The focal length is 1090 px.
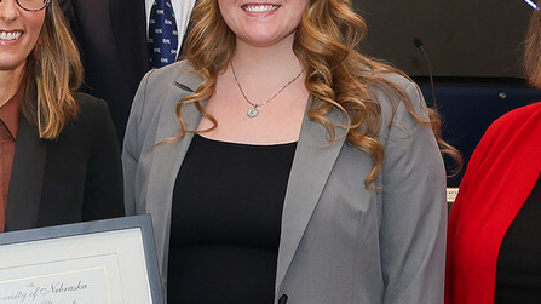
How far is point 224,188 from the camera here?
2.20 m

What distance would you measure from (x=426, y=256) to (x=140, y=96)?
2.44 feet

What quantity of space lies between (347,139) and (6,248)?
2.31 ft

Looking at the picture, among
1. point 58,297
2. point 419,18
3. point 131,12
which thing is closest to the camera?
point 58,297

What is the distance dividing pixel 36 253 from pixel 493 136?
118cm

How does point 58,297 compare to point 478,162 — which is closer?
point 58,297

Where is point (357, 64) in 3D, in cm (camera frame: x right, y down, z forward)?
(18, -19, 232)

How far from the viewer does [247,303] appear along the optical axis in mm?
2179

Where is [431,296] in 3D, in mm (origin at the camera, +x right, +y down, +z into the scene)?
(314, 282, 2192)

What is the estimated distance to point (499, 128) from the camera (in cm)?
267

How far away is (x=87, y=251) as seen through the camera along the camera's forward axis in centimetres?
208

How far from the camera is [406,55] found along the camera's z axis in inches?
227

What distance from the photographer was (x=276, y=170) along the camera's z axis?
2.20 meters

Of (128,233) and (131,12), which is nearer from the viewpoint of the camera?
(128,233)

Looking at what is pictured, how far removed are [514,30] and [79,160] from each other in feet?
13.1

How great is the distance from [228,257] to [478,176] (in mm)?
729

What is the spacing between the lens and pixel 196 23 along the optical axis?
244 centimetres

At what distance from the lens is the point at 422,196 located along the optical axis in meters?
2.20

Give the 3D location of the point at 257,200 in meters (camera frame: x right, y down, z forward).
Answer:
(-0.03, 0.10, 2.17)

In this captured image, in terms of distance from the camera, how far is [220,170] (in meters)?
2.22

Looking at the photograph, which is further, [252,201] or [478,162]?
[478,162]

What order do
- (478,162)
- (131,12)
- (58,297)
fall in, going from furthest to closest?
(131,12)
(478,162)
(58,297)

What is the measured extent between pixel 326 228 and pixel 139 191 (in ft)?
1.47
